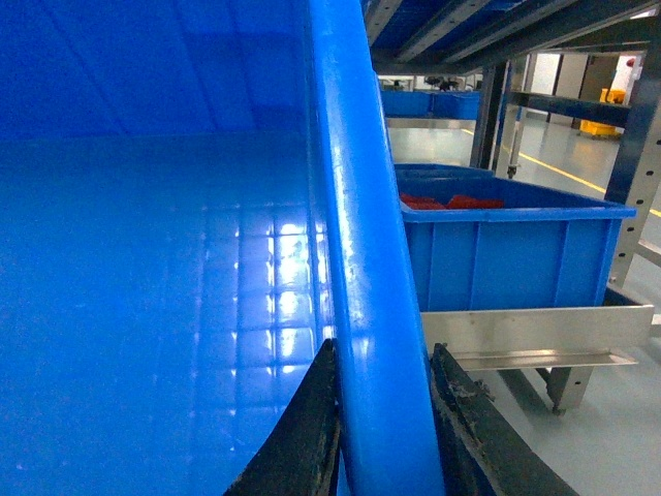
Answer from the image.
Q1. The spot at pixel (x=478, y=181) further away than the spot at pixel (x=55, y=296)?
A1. Yes

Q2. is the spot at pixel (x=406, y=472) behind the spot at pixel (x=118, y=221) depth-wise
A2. No

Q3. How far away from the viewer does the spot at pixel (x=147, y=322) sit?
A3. Approximately 23.5 cm

